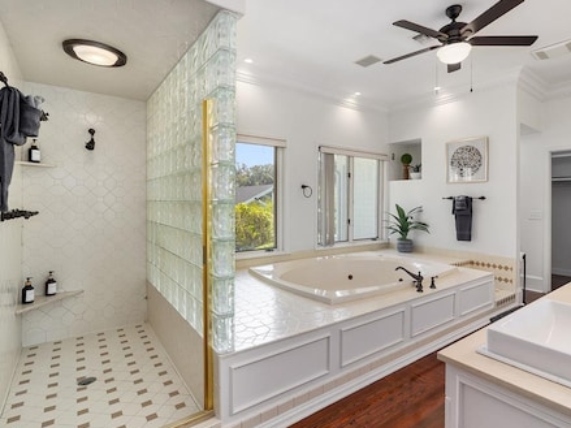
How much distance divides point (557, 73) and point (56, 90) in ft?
16.7

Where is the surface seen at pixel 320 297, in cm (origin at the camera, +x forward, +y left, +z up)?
(253, -29, -64)

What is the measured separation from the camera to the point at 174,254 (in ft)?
8.07

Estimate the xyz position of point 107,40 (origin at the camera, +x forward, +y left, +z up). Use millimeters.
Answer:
(2063, 1048, 1043)

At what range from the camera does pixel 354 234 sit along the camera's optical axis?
471cm

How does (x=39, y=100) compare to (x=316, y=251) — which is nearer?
(x=39, y=100)

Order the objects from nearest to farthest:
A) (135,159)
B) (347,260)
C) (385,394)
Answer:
1. (385,394)
2. (135,159)
3. (347,260)

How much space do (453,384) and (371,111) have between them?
14.2 feet

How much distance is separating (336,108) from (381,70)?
933 mm

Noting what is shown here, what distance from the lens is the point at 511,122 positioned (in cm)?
341

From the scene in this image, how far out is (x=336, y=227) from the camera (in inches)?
179

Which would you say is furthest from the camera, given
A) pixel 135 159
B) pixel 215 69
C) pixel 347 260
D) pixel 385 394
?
pixel 347 260

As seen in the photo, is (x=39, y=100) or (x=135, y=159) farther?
(x=135, y=159)

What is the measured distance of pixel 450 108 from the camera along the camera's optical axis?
4065 mm

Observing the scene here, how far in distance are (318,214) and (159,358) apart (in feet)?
7.80

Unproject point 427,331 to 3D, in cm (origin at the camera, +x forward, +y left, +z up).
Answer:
(270, -123, -100)

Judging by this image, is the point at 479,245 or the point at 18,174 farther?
the point at 479,245

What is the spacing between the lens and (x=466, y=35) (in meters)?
2.18

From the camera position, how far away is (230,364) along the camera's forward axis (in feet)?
5.86

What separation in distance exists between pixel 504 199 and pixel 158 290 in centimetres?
376

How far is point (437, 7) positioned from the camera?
2.27 meters

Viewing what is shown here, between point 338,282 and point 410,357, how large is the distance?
1.50m

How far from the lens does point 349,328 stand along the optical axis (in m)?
2.22
